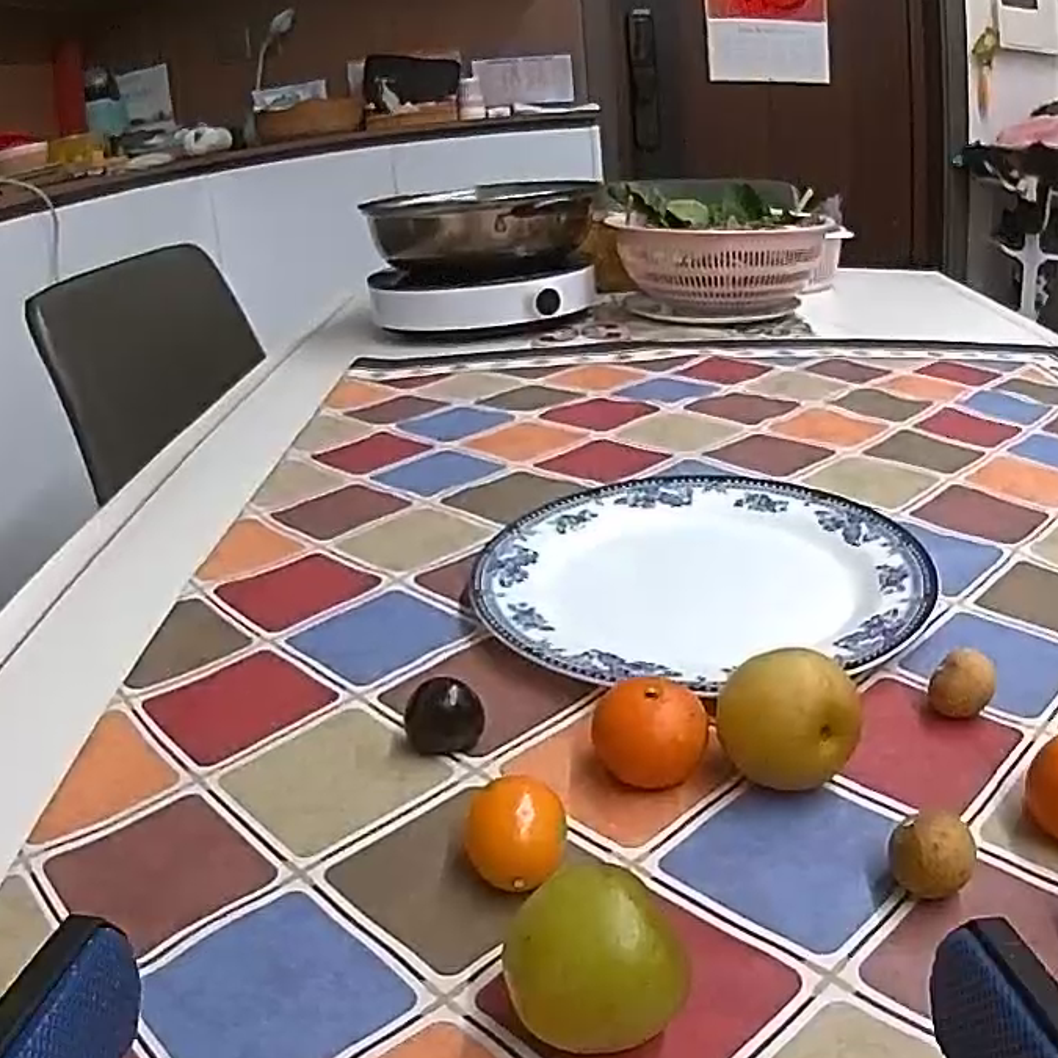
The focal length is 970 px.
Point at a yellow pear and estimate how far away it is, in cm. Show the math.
Pixel: (790, 720)
Edge pixels: (715, 720), (862, 720)
Apparent size = 862 − 715 = 147 px
True size ≈ 5.0 cm
Depth = focal length × true size / apparent size = 970 × 5.0 / 147 = 33.0 cm
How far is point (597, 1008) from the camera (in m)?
0.22
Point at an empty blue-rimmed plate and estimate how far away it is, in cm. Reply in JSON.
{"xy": [845, 524], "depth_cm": 48.1}
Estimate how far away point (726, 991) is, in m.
0.25
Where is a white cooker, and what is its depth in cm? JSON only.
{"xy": [485, 278], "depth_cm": 93.5}
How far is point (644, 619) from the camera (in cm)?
42.8
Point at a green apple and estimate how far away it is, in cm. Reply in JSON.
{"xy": [594, 960], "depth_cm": 21.9}
